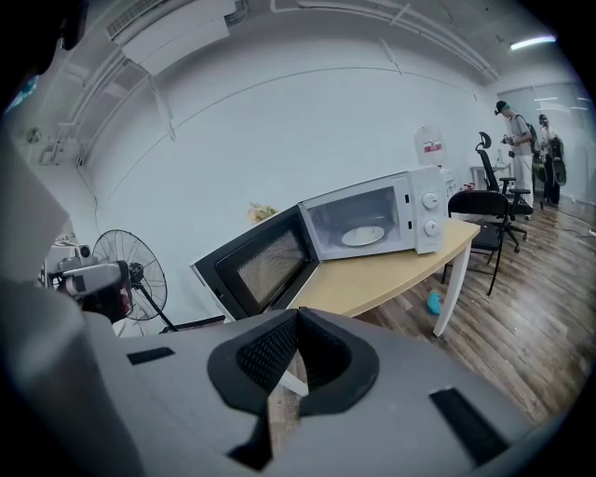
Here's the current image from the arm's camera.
Q: Need depth of the spot at pixel [282, 271] from the camera.
A: 15.2 inches
Q: Need depth of the spot at pixel [198, 295] from the camera.
A: 53.4 inches
Q: Need depth of the spot at pixel [389, 144] from the camera.
A: 42.6 inches
Q: Need depth of the spot at pixel [370, 256] from the camera.
A: 17.5 inches
Q: Need depth of the spot at pixel [282, 239] from the camera.
A: 15.6 inches
Q: Need depth of the spot at pixel [363, 267] from the camera.
A: 16.2 inches
Q: What is the distance between the camera and the spot at pixel [277, 215]?
A: 14.7 inches
Q: Say how far the spot at pixel [363, 267] is from the spot at pixel [198, 295].
A: 68.5 inches
